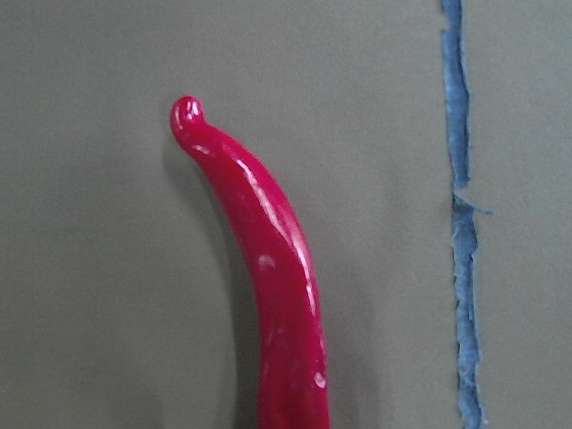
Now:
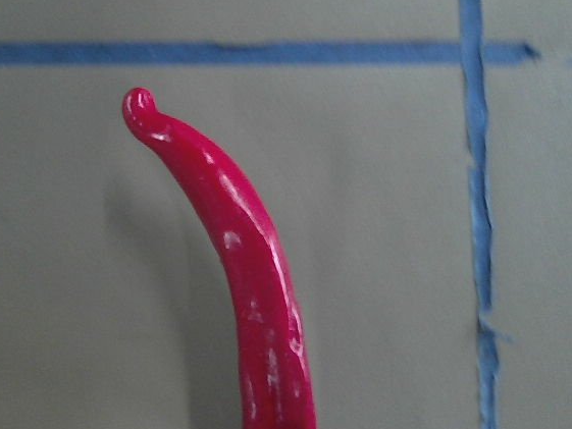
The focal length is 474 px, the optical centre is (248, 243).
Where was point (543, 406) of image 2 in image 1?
[518, 268]
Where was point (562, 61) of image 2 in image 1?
out of view
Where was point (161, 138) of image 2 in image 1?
moved
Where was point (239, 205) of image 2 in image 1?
moved
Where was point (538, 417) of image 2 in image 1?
[513, 282]
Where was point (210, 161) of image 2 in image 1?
moved
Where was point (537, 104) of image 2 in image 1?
out of view
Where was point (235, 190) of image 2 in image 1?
moved
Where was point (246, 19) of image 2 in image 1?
out of view
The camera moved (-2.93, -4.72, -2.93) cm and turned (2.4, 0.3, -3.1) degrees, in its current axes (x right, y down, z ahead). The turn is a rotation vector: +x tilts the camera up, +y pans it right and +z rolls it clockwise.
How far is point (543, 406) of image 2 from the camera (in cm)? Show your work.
Match in image 1: (518, 268)
Lens distortion: small
Corrected for the turn = (518, 268) rotated by (-2.4, -0.3, 3.1) degrees = (513, 302)
Shift in y = 302 − 406 = -104 px
Pixels from centre = 302 − 243 = 59 px
Depth = (focal length × move down − pixels from centre × move ahead) ÷ shift = (474 × (-4.72) − 59 × (-2.93)) ÷ (-104) = (-2237.28 − (-172.87)) ÷ (-104) = -2064.41 ÷ (-104) = 19.9 cm
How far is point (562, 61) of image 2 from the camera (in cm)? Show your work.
Match in image 1: out of view, so can't triangulate
Estimated depth ≈ 20.8 cm
